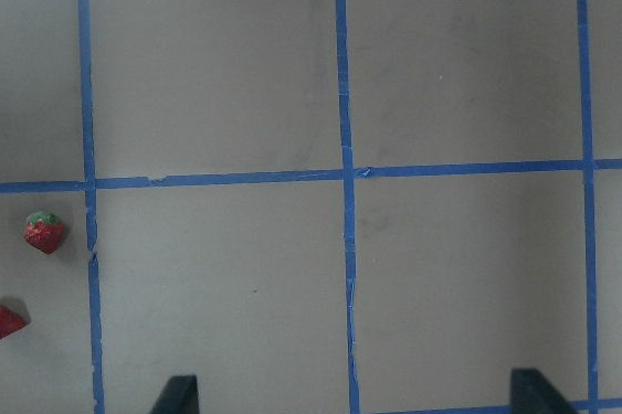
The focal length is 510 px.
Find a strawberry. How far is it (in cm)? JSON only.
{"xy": [43, 227], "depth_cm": 45.4}
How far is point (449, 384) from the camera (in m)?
0.50
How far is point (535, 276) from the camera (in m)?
0.50
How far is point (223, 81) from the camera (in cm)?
48.2
